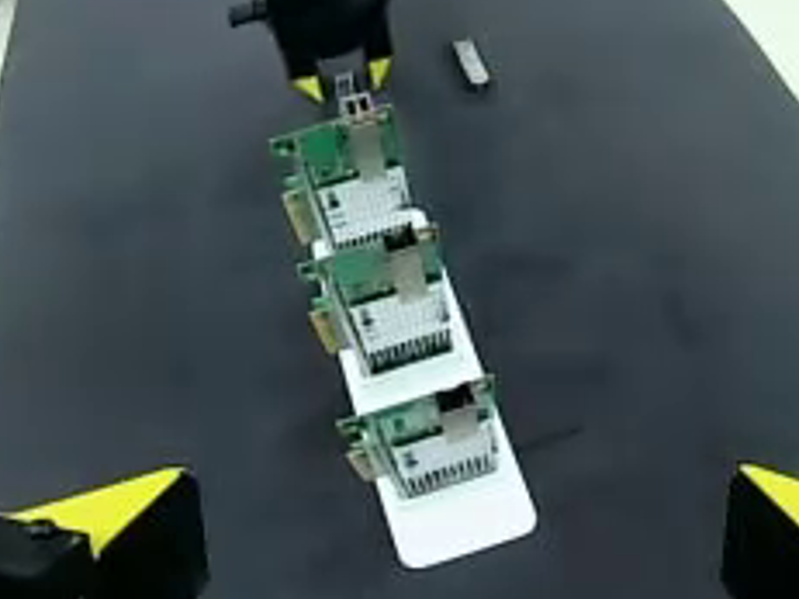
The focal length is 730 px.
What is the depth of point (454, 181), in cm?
51.4
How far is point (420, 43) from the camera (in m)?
0.592
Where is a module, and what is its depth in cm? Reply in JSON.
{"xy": [340, 164], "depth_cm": 37.6}
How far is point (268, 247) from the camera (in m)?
0.489
